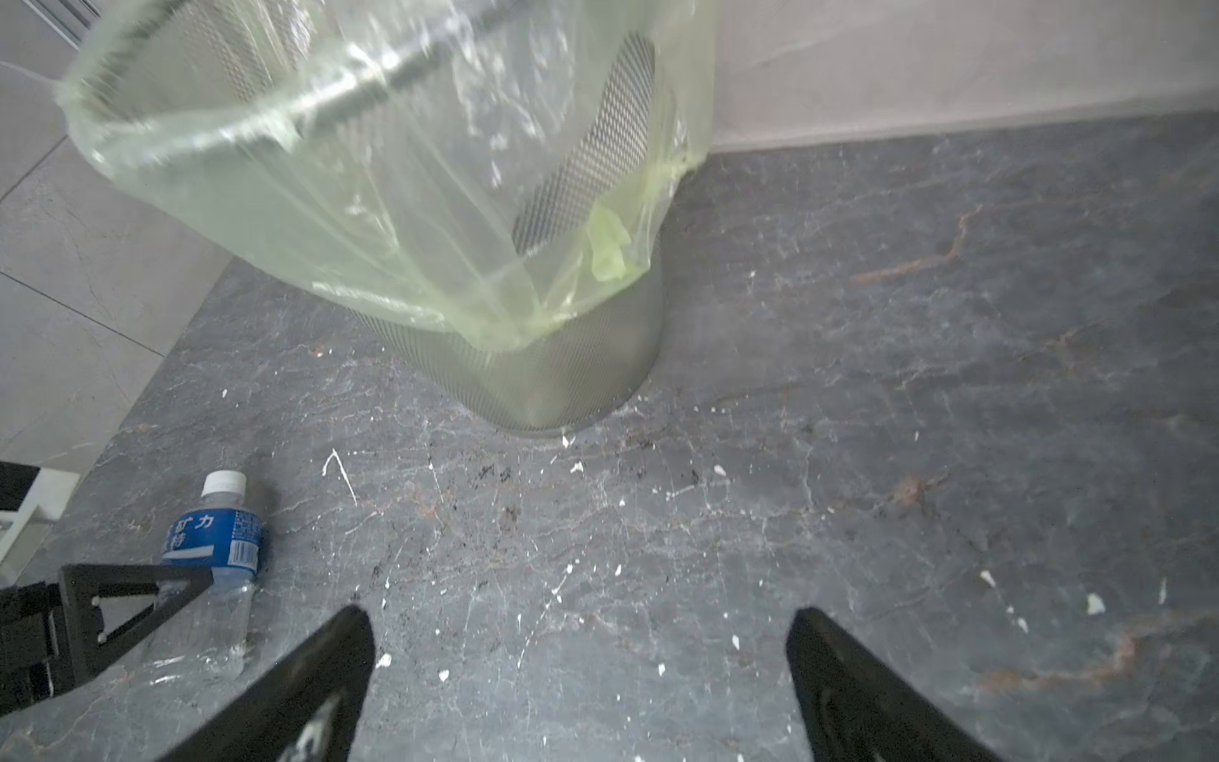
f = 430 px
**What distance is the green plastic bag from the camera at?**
13.4cm

